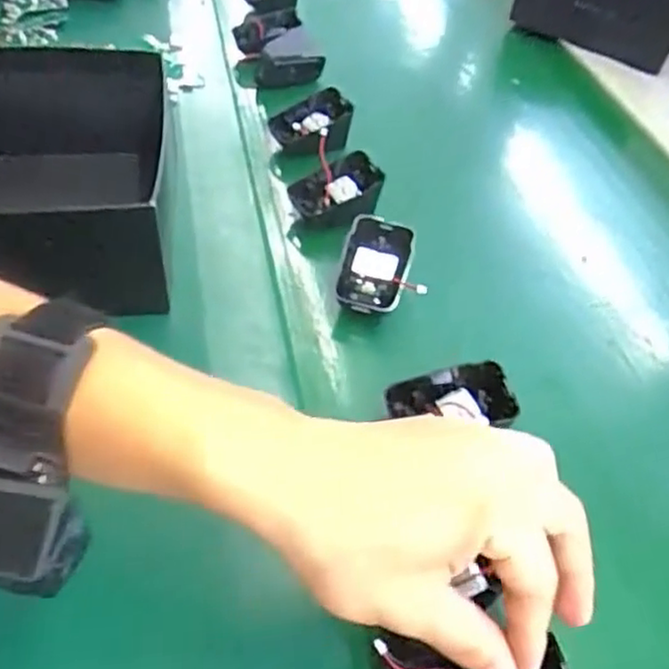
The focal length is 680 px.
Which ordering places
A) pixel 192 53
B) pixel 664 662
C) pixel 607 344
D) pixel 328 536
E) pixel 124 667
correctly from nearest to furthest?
pixel 328 536 < pixel 124 667 < pixel 664 662 < pixel 607 344 < pixel 192 53

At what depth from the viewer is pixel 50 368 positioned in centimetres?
22.6

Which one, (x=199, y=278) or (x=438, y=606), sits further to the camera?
(x=199, y=278)

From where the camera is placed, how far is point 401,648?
0.989 feet

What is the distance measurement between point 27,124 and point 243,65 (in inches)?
9.98

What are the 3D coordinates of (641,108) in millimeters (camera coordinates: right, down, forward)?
(324, -238, 721)

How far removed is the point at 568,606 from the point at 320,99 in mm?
457

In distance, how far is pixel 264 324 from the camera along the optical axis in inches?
17.20

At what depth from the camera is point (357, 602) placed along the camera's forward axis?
0.227m

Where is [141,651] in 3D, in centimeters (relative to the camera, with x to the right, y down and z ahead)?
(-9.1, 15.0, 32.4)

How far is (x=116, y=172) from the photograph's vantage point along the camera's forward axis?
1.821 feet

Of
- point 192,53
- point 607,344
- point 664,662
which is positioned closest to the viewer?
point 664,662

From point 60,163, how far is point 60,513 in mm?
404

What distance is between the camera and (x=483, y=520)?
0.221 metres

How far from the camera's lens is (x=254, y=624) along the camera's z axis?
33.0cm

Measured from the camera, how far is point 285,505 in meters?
0.219

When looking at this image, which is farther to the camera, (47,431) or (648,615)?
(648,615)

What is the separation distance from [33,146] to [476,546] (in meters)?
0.471

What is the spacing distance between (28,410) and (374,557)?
12.3 cm

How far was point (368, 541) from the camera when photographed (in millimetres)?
219

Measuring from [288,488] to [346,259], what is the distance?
265 millimetres

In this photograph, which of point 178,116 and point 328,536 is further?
point 178,116

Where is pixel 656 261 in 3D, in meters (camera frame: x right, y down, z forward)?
(0.261, -0.059, 0.554)
